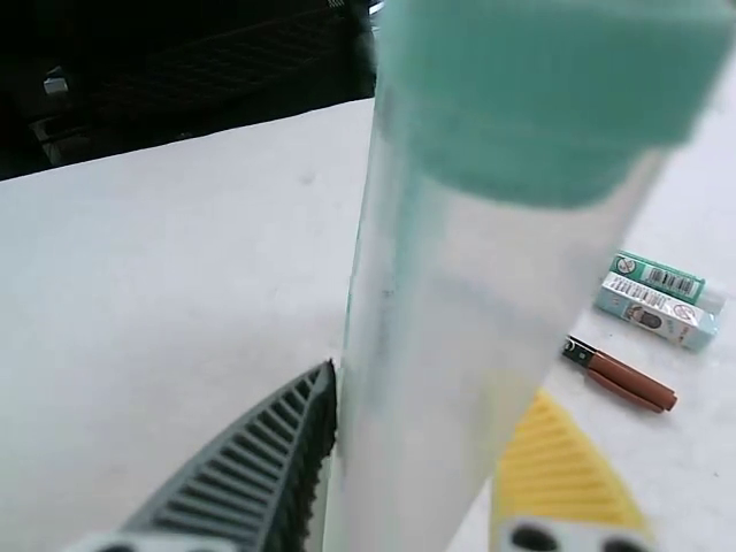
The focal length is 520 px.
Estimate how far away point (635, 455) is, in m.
0.23
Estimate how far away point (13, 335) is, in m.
0.31
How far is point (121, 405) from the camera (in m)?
0.27
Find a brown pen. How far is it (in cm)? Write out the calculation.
Position in the image: (622, 376)
Edges: (611, 390), (625, 364)
Apparent span = √((625 - 611)² + (390 - 364)²) = 30 px
Actual span ≈ 1.4 cm
Distance from the camera = focal length · actual span / apparent span = 520 · 1.4 / 30 = 24.3 cm
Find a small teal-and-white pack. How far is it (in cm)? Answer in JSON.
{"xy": [654, 303], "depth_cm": 27.8}
